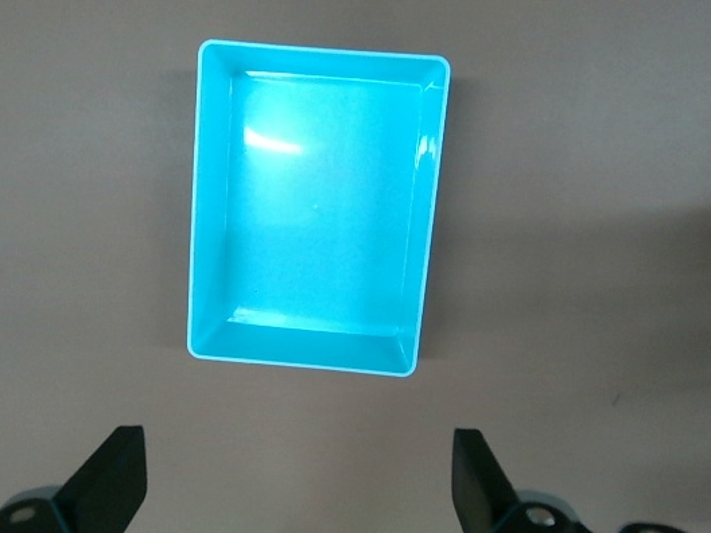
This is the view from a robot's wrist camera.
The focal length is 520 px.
[request] Based on this photo, what's the distance between the spot at (x=346, y=101) and the spot at (x=609, y=102) (inches)? A rough figure will do.
[reply] 12 in
[request] The spot at (x=74, y=132) closer than 13 in to the lens?
[reply] no
[request] How far from the camera would you say the spot at (x=609, y=102) is (inches)? A rough figure will do.
[reply] 24 in
[request] distance camera the spot at (x=131, y=230)
Use inches. A rough figure will do.
[reply] 24 in
[request] Quick one: depth of the spot at (x=66, y=234) (inches)? A rough figure will do.
[reply] 24 in
[request] Camera distance of the spot at (x=346, y=101) (inches)? A rough figure will do.
[reply] 23 in
[request] how far the spot at (x=66, y=234) from the spot at (x=74, y=132)
Use inches. A rough figure will do.
[reply] 5 in
